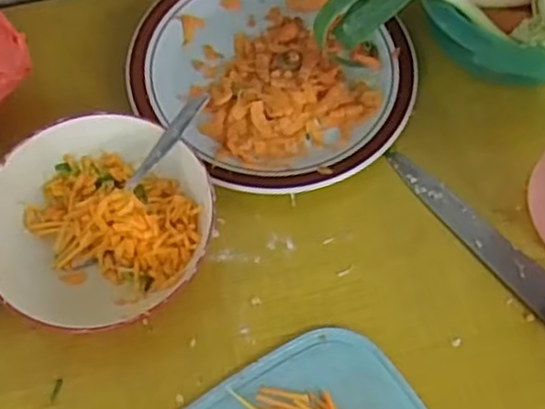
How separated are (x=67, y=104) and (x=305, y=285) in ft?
0.941

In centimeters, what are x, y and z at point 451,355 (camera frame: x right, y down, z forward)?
(13.5, 11.4, 54.2)

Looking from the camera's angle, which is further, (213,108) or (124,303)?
(213,108)

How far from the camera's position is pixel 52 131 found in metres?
0.570

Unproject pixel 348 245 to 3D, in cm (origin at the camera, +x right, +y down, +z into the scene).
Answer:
(6.1, 3.3, 58.5)

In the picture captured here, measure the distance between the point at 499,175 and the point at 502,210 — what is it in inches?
1.31

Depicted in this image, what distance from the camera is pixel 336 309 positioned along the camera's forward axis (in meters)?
0.559

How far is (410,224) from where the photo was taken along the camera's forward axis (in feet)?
1.937

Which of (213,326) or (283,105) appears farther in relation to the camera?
(283,105)

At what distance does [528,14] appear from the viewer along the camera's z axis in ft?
2.091

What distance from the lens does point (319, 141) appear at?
1.990ft

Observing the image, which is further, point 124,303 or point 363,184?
point 363,184

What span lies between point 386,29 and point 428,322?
26.5 cm

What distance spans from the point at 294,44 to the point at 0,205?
285 millimetres

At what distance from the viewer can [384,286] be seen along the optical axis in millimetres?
568

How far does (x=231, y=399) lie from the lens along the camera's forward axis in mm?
519

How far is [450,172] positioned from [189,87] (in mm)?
237

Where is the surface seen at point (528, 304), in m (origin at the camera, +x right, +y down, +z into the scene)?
(0.199, 0.078, 0.558)

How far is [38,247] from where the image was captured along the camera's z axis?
1.848 ft

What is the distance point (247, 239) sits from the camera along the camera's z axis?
58.2 centimetres

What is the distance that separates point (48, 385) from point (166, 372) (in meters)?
0.088
